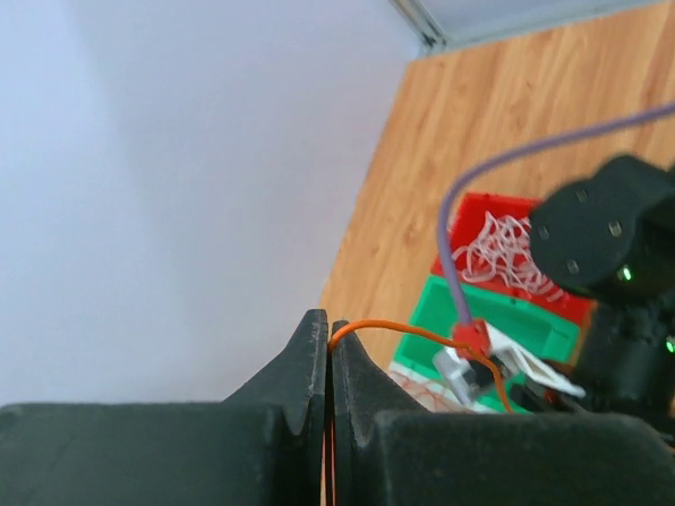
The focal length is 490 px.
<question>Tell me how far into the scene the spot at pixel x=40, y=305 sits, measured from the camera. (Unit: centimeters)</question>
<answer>About 57.7 centimeters.</answer>
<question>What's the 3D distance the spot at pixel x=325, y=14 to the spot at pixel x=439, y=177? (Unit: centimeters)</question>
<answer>About 33.7 centimeters.</answer>
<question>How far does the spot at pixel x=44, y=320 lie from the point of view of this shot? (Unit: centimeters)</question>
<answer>About 58.2 centimeters.</answer>
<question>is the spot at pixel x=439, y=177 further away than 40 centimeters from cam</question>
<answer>Yep.</answer>
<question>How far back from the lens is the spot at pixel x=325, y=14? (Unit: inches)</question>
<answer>About 32.7 inches.</answer>
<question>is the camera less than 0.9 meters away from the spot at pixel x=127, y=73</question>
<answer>Yep.</answer>
